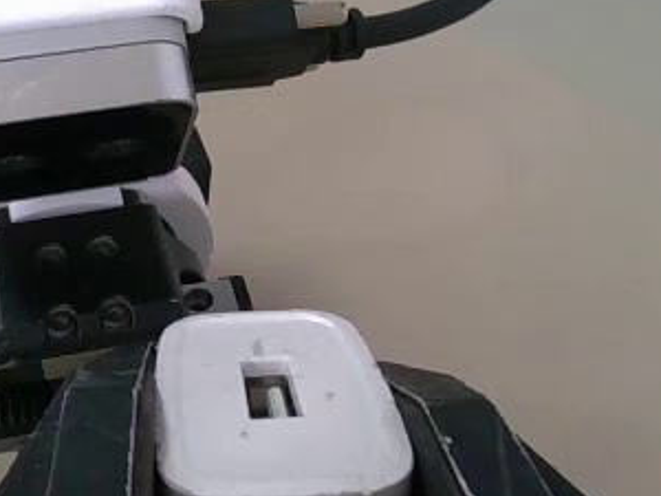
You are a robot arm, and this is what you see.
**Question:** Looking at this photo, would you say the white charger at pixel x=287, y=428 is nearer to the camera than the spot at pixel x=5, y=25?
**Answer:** yep

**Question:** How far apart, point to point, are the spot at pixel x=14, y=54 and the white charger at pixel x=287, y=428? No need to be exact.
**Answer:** roughly 7 centimeters

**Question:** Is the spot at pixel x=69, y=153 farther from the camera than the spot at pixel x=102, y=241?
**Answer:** nope

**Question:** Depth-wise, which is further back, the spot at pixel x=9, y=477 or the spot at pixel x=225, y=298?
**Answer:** the spot at pixel x=225, y=298

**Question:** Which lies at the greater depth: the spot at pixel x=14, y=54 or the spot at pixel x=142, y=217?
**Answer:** the spot at pixel x=142, y=217

